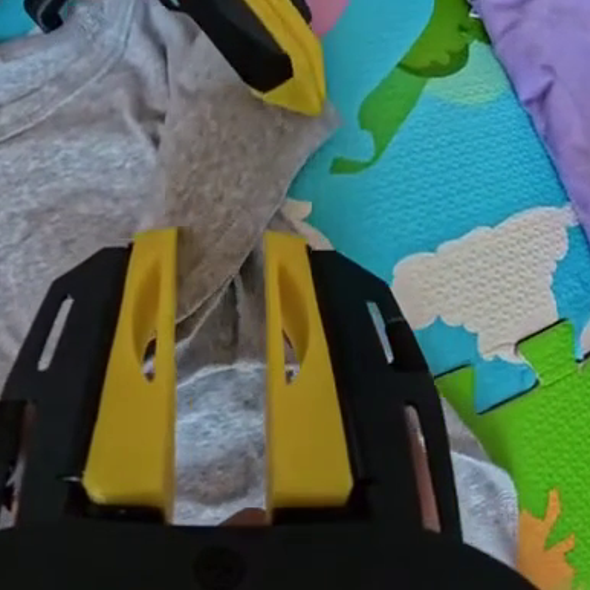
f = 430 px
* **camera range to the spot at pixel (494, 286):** 28 cm.
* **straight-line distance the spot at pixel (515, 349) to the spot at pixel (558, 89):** 20 cm.
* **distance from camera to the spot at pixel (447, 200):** 29 cm.
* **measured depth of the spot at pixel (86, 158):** 25 cm.
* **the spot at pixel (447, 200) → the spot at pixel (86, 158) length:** 25 cm.
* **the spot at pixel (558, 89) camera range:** 29 cm.
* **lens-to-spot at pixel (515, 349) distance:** 27 cm.
